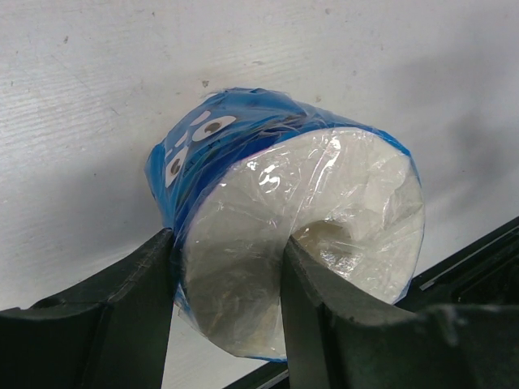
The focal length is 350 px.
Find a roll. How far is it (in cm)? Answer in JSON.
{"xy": [286, 170], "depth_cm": 12.3}
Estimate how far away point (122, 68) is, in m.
0.213
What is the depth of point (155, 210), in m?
0.231
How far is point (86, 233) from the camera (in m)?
0.215
